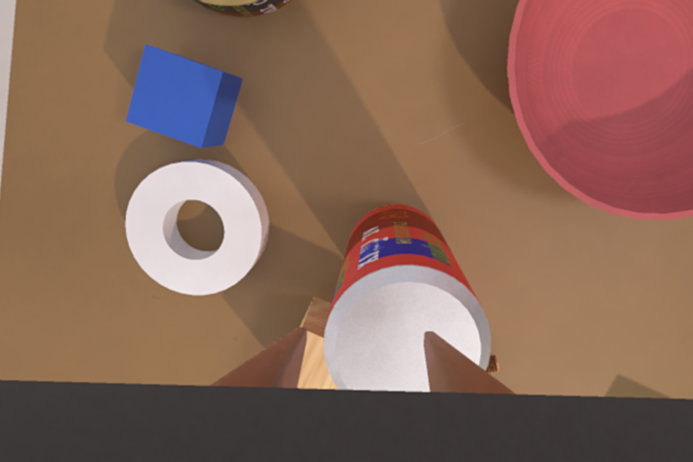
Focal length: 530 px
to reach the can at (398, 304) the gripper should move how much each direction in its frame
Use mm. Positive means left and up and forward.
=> [-10, 2, 20]
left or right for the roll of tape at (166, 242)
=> left
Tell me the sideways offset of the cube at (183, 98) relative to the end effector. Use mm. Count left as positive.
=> 85
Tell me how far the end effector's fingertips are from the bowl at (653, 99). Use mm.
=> 219
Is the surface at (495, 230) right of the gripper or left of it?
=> right
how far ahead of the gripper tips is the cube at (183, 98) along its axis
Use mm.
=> 121
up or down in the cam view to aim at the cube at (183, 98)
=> up
